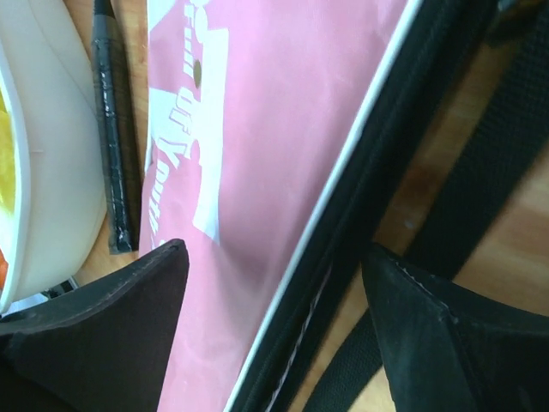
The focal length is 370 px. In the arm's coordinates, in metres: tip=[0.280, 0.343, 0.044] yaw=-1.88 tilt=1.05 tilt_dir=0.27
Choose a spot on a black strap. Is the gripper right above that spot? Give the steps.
Black strap: at (513, 164)
Where the gripper would land: (266, 248)
Error right in the image ≈ 0.080 m
Error up in the image ≈ 0.032 m
Image right, in the arm's axes = (cos(yaw), sin(yaw)) = (cos(-1.88), sin(-1.88)) = (-0.304, -0.953)
Image up, in the arm's axes = (-sin(yaw), cos(yaw)) = (0.953, -0.304)
Move = error right * image right + error up * image up = 0.080 * (-0.304, -0.953) + 0.032 * (0.953, -0.304) = (0.006, -0.086) m
New position = tip + move = (0.280, 0.343) + (0.006, -0.086) = (0.286, 0.257) m
Distance to move = sqrt(0.006^2 + (-0.086)^2) = 0.086 m
Lined up (within 0.02 m)? 0.086 >= 0.02, so no
